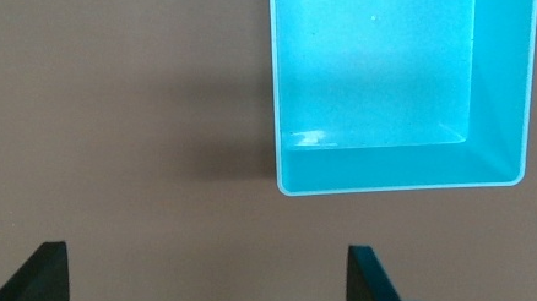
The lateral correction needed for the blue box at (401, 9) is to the right.
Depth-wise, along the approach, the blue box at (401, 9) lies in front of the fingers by 37.2 centimeters.
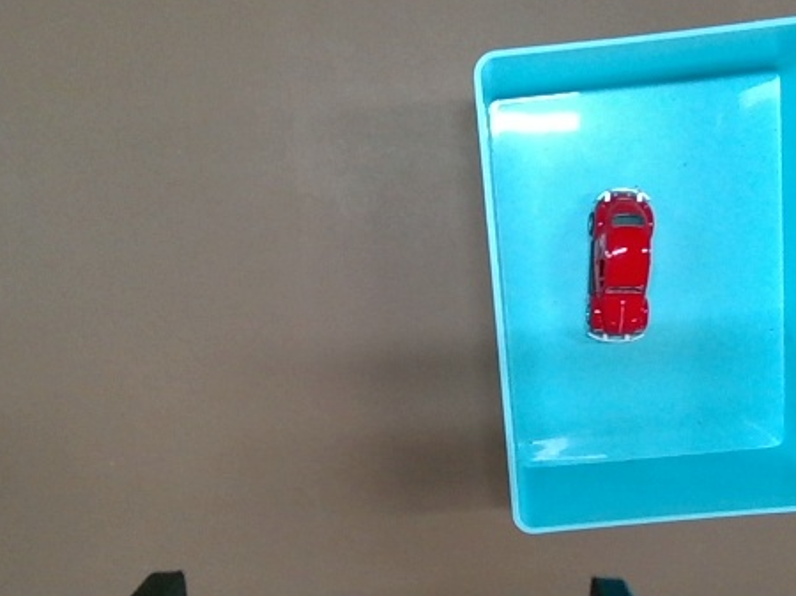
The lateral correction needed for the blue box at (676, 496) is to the right.
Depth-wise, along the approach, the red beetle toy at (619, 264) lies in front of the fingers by 34.9 centimeters.
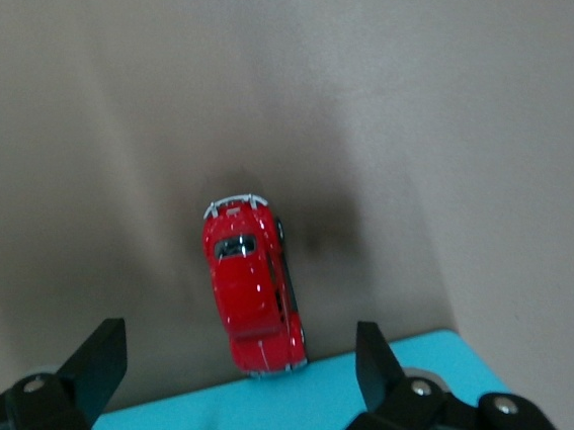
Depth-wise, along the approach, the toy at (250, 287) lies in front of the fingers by 4.8 centimeters.
